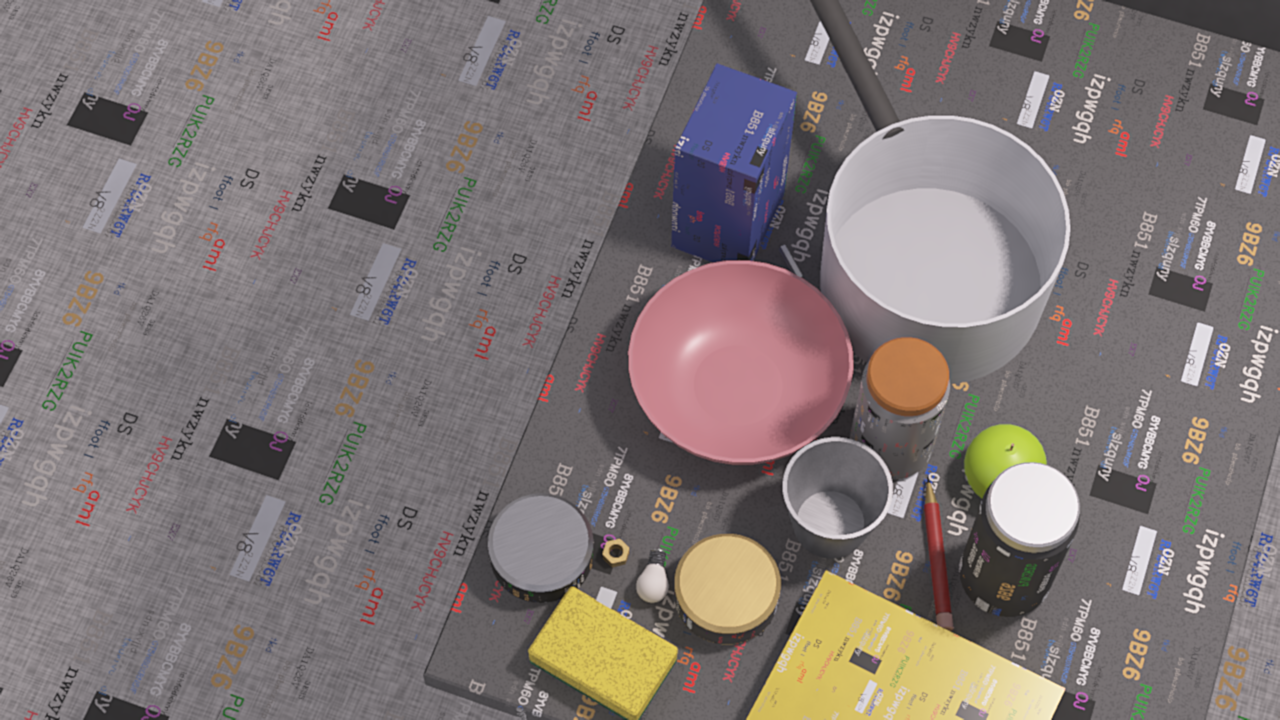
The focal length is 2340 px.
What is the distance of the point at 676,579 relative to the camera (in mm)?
1870

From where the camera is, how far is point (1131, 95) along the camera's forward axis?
2.11m

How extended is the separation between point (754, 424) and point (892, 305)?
0.17m

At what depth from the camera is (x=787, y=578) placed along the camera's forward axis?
190.6 centimetres

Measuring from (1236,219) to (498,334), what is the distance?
1.09 meters

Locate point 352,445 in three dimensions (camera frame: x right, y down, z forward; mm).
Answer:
(-348, 103, 2826)

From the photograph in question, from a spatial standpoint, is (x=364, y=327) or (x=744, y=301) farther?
(x=364, y=327)

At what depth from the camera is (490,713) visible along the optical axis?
2679 millimetres

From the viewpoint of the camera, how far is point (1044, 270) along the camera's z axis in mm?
2006

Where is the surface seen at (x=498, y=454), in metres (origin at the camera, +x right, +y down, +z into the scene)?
(-0.171, 0.114, 2.822)

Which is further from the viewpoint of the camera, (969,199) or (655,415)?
(969,199)

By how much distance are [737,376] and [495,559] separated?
0.881 ft

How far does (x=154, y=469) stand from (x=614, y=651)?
1119mm

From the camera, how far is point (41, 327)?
9.493 feet

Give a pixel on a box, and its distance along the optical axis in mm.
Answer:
[731,166], 1883 mm

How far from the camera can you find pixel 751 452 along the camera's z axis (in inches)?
76.19

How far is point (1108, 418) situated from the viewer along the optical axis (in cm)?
197.1

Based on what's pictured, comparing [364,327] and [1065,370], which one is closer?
[1065,370]
